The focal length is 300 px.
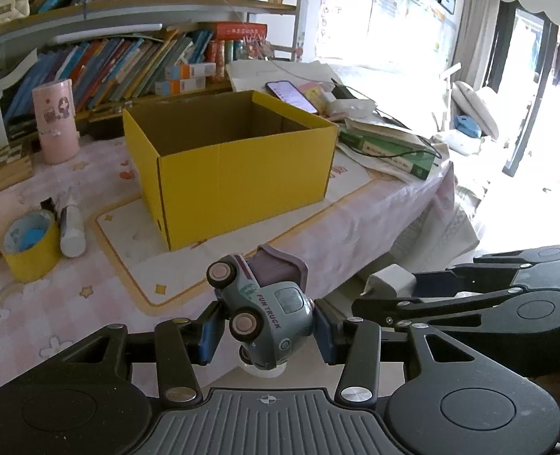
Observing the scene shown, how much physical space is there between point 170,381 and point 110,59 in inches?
32.53

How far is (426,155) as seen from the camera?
0.60 meters

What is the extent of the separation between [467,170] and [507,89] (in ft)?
8.37

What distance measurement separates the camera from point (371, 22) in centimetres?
149.0

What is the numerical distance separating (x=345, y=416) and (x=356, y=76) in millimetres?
1774

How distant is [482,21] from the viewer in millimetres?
2289

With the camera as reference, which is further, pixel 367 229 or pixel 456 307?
pixel 367 229

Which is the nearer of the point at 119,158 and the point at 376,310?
the point at 376,310

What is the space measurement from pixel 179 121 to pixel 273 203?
0.22m

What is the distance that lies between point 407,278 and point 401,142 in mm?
492

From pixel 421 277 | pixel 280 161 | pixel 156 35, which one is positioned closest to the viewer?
pixel 421 277

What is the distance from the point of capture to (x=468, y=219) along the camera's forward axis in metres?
0.80

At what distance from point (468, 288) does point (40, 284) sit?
40.4 cm

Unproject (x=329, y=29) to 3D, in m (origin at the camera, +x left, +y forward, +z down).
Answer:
(-0.270, 1.320, -1.049)

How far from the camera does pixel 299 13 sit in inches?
32.12

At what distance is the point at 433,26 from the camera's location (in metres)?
2.03

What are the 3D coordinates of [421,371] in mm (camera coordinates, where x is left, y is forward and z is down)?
(-37, 64, 36)

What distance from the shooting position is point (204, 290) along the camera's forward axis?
0.29 metres

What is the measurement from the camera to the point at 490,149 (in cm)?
185.6

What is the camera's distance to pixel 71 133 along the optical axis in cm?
46.7

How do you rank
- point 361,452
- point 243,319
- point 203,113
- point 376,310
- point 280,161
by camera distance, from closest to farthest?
point 361,452, point 243,319, point 376,310, point 280,161, point 203,113

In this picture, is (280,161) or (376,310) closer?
(376,310)

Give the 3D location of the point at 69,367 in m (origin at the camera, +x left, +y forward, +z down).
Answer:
(0.056, 0.059, 0.037)
